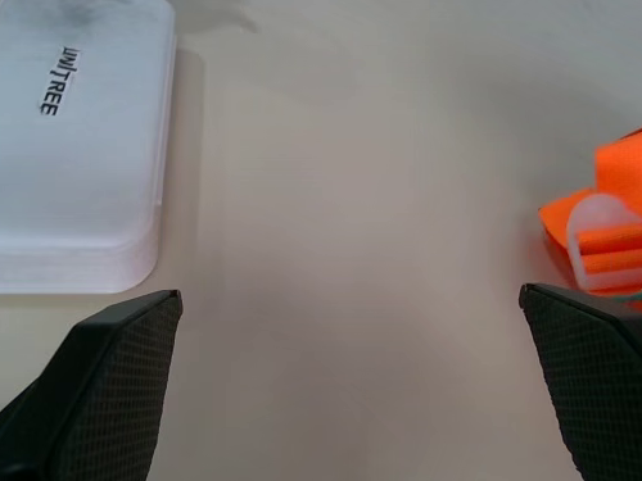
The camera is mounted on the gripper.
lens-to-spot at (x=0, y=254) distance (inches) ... 5.4
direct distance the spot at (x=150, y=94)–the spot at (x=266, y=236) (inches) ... 2.6
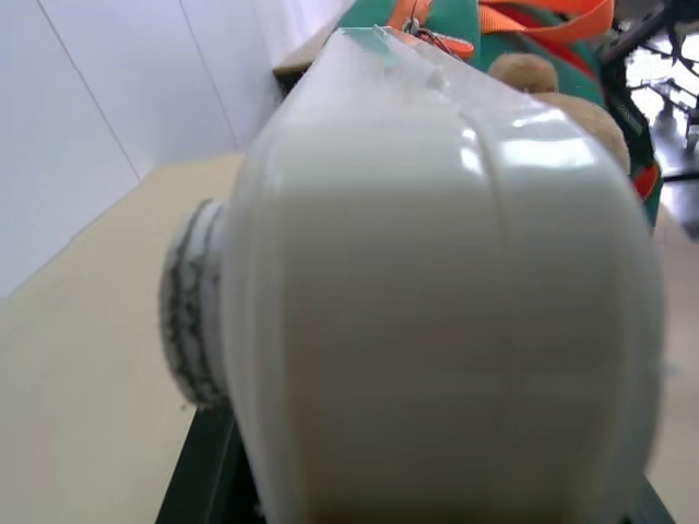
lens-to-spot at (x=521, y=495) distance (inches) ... 2.5
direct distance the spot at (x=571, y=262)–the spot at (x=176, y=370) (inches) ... 2.5
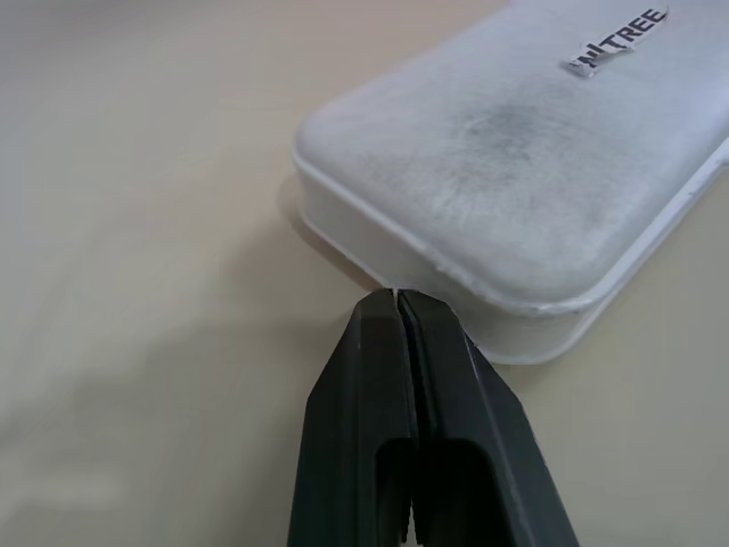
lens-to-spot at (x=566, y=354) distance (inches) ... 4.2
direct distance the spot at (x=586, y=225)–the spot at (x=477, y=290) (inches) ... 1.0
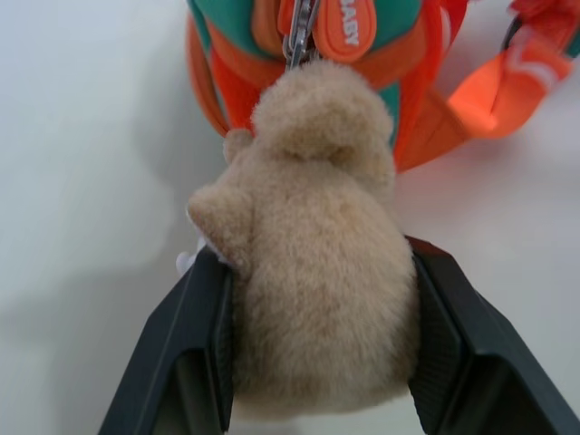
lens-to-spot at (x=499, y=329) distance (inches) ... 2.4
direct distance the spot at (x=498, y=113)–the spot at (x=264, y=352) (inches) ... 6.1
